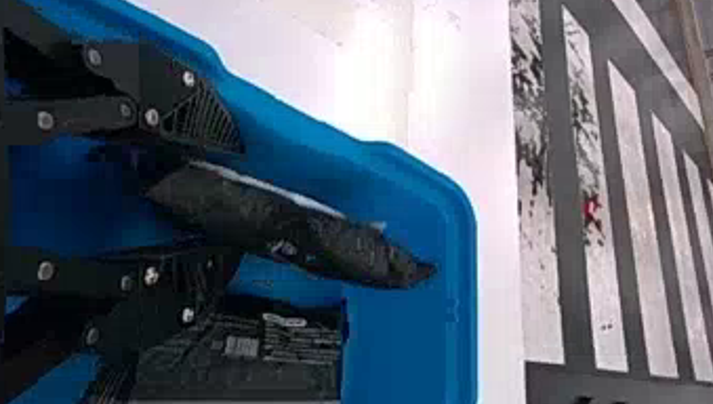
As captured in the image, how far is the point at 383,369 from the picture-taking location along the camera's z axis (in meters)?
0.248

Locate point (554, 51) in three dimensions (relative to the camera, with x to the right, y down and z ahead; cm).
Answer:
(116.9, -88.9, 259.4)

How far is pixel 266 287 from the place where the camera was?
248mm

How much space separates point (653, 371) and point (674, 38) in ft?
15.180

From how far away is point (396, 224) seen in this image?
264 mm

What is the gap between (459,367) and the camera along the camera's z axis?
232 mm

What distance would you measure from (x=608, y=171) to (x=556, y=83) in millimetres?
721

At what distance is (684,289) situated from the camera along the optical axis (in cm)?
335.5

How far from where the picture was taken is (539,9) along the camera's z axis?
2.594 meters

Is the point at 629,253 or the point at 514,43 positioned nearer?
the point at 514,43

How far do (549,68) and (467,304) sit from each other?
261.1 centimetres

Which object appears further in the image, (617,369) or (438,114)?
(617,369)

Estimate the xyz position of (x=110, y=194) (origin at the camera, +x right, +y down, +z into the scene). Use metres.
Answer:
(-0.108, -0.003, 0.208)

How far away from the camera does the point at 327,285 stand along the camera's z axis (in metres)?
0.271

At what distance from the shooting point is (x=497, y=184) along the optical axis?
42.3 centimetres

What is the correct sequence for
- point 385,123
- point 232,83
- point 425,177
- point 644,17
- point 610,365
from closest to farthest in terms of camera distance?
point 232,83
point 425,177
point 385,123
point 610,365
point 644,17

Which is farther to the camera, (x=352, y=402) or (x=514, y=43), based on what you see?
(x=514, y=43)

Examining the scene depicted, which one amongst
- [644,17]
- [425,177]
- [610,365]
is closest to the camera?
[425,177]

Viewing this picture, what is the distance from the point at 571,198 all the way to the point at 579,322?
632 mm

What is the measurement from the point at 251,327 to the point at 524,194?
6.417 ft

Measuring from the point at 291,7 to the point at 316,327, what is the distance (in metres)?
0.208

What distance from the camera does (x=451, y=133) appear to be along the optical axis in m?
0.397

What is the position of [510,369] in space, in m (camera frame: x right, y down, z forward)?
(0.128, 0.139, 0.372)
